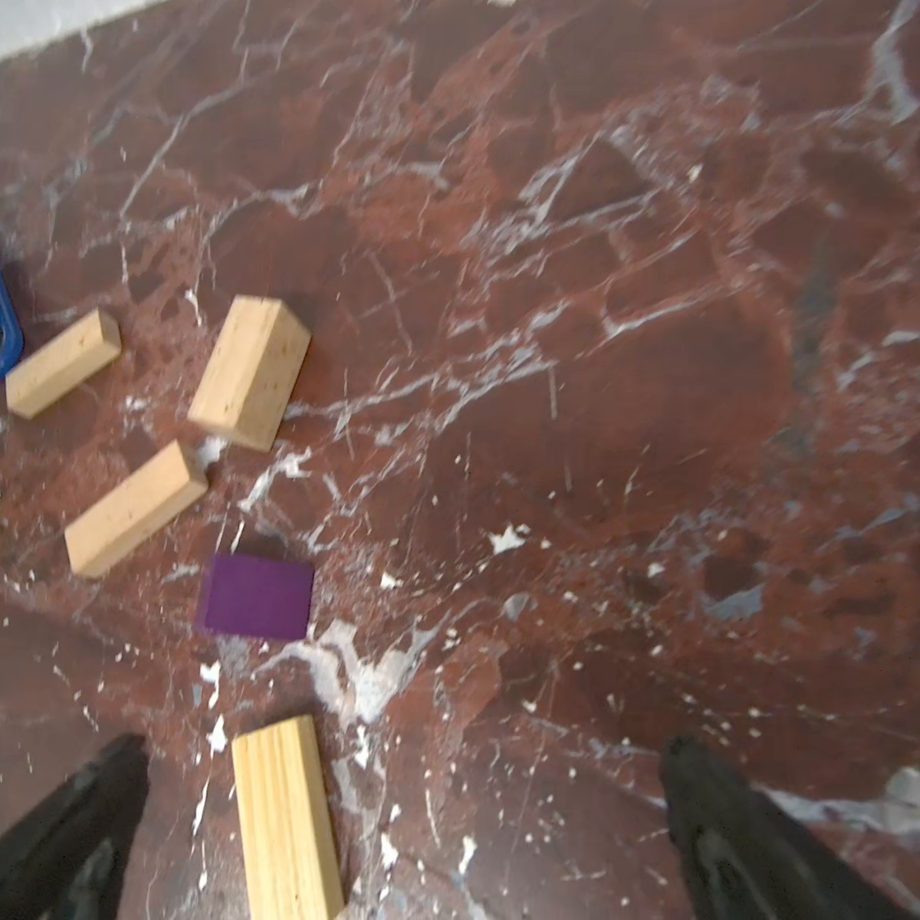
<question>After spinning the image half a turn, is the wood block at (292, 873) on the right-hand side?</question>
<answer>yes</answer>
<question>Which way should I slide the crop box to centre the wood block at (292, 873), left or right?</question>
<answer>left</answer>
<question>Would turning the camera right reduce the error in centring the purple block at (257, 592)?</question>
<answer>no</answer>
